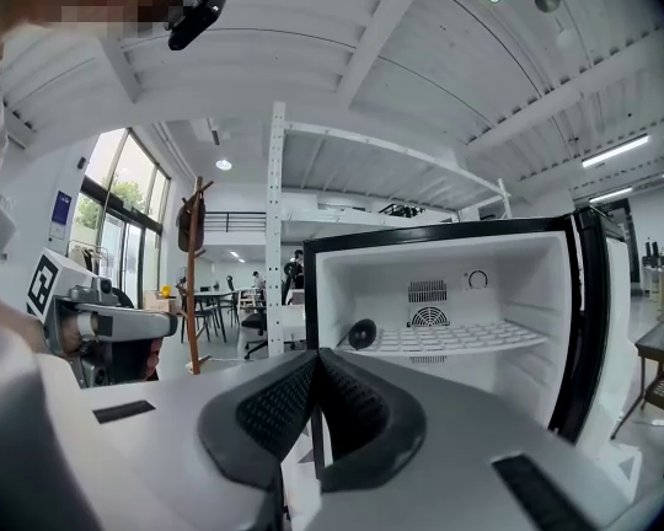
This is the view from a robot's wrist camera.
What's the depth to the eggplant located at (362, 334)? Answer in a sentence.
The eggplant located at (362, 334) appears at a camera distance of 0.294 m.
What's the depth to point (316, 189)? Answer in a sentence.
Point (316, 189) appears at a camera distance of 1.305 m.
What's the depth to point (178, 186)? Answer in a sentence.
Point (178, 186) appears at a camera distance of 4.713 m.
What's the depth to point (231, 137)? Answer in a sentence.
Point (231, 137) appears at a camera distance of 3.676 m.
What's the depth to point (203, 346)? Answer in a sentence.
Point (203, 346) appears at a camera distance of 2.224 m.
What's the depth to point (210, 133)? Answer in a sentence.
Point (210, 133) appears at a camera distance of 3.414 m.
